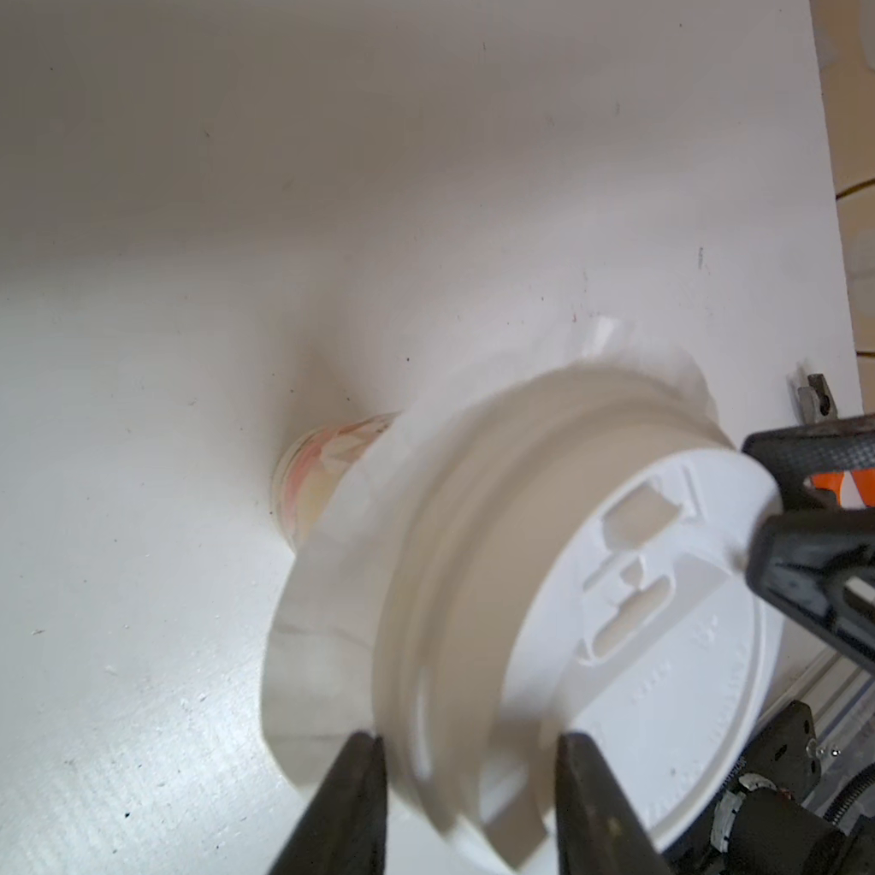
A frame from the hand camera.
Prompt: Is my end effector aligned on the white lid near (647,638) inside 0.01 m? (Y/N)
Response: N.

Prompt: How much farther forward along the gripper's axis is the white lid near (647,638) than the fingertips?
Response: Around 0.017 m.

